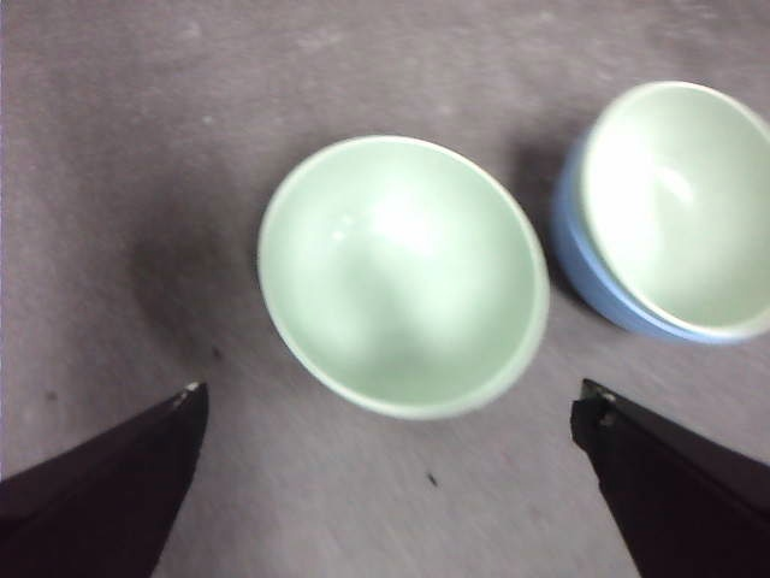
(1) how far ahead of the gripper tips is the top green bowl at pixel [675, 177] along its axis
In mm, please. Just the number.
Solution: 242
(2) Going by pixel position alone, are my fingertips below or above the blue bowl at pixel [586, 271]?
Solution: Below
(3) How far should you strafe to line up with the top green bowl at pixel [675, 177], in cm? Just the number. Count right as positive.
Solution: +18.2
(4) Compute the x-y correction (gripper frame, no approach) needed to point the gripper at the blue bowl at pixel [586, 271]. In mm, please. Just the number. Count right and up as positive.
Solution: [+102, -21]
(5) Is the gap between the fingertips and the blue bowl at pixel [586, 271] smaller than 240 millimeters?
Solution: Yes
